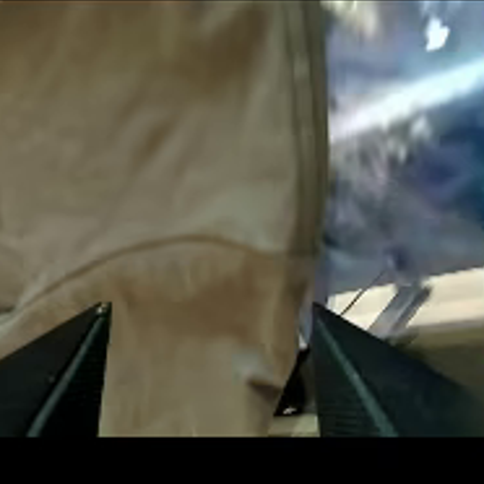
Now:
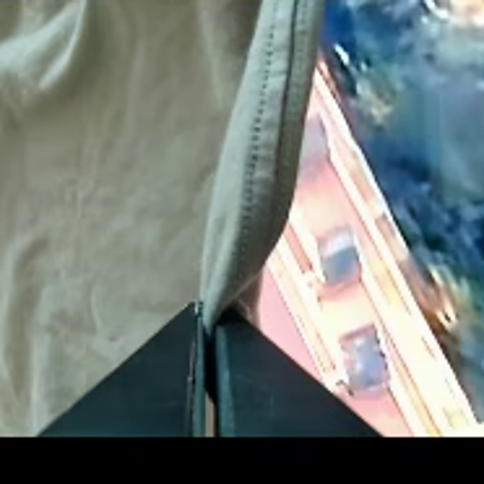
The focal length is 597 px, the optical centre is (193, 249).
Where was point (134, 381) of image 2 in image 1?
on the gripper
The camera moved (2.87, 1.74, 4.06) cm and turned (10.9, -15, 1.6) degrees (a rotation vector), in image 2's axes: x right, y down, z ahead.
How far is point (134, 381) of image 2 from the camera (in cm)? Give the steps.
Match in image 1: it moves with the camera, so can't triangulate
Estimated depth ≈ 11.6 cm
